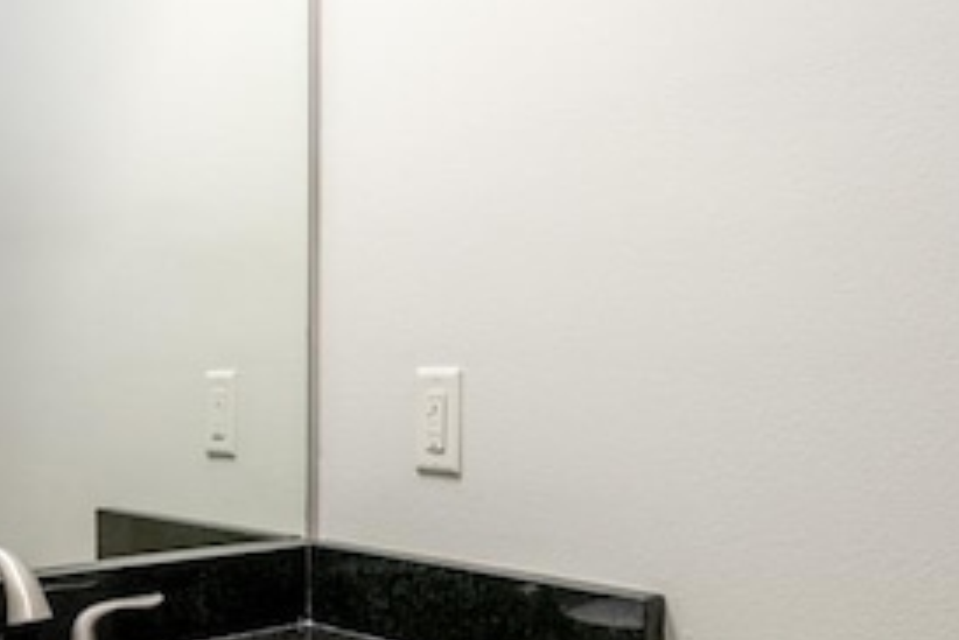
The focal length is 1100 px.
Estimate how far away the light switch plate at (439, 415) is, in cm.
122.7
